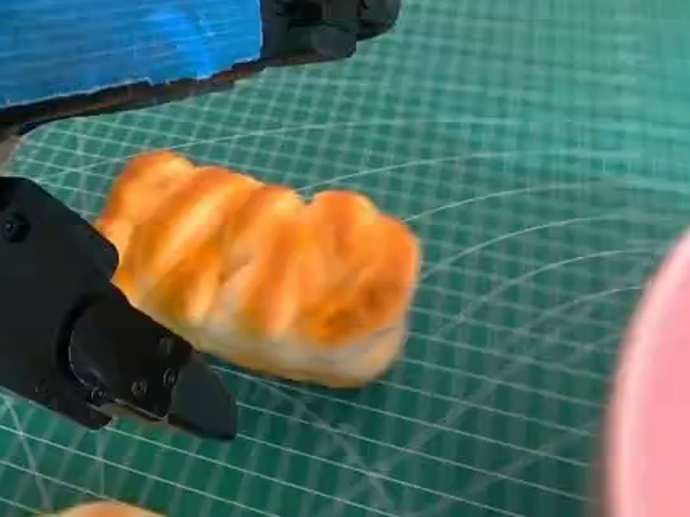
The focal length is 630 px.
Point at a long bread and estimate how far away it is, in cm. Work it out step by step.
Position in the image: (259, 288)
Edges: (232, 364), (271, 185)
Apparent span = sqrt((271 - 232)**2 + (364 - 185)**2) = 183 px
Real span ~ 5.9 cm
Distance from the camera = focal length * real span / apparent span = 630 * 5.9 / 183 = 20.3 cm
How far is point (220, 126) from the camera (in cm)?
28.3
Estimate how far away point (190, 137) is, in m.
0.281
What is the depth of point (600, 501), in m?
0.097
